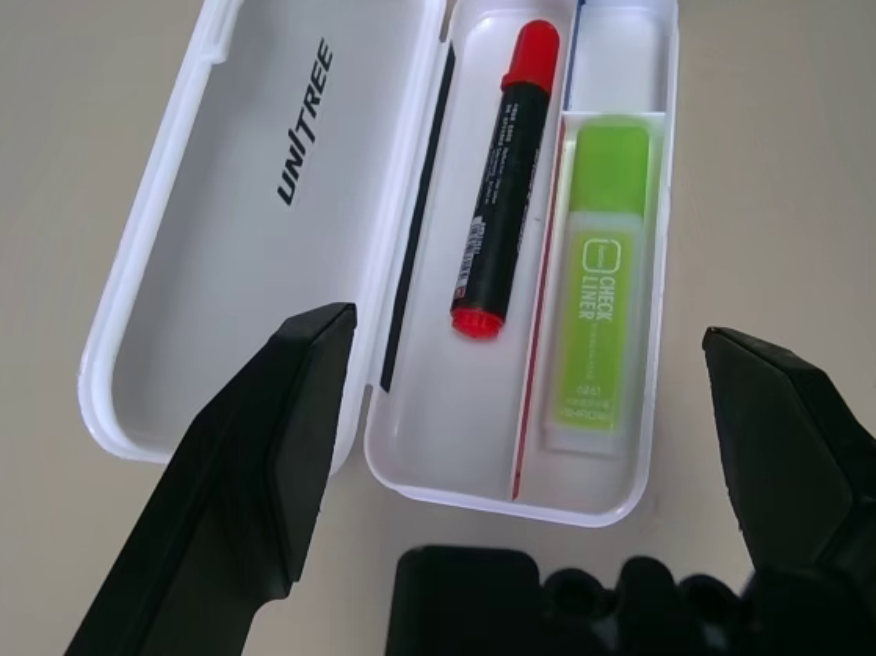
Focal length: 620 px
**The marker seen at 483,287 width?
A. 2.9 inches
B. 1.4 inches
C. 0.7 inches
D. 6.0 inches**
C.

